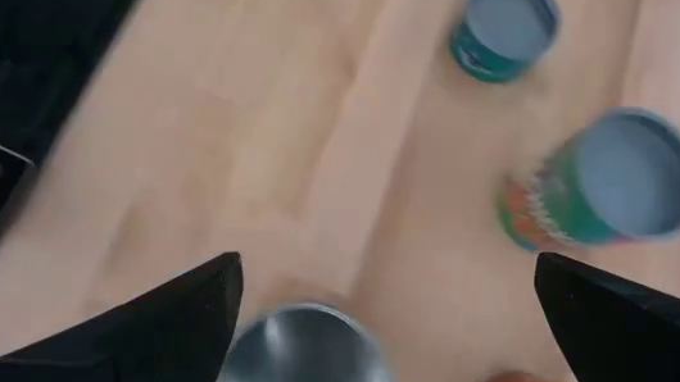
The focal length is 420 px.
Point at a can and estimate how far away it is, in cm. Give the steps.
Position in the image: (506, 32)
Edge pixels: (466, 9), (548, 49)
Size in the image = √((548 − 466)² + (49 − 9)²) = 91 px
True size ≈ 5.7 cm
Distance = focal length × true size ÷ size in the image = 420 × 5.7 ÷ 91 = 26.3 cm
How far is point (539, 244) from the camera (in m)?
0.249
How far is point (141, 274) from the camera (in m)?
0.232
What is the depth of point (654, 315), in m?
0.070
